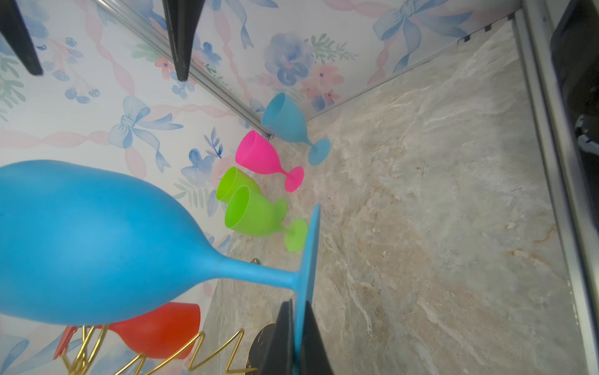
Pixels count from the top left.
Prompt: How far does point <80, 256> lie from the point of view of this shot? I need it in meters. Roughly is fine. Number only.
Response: 0.09

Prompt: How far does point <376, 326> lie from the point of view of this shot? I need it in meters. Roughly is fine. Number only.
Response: 0.30

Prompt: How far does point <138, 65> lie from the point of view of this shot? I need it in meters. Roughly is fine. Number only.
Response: 0.61

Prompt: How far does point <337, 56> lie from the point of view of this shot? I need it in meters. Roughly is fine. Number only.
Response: 0.55

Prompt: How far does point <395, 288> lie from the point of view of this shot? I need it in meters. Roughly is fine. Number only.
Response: 0.31

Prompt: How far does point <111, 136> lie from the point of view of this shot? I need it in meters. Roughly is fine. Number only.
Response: 0.56

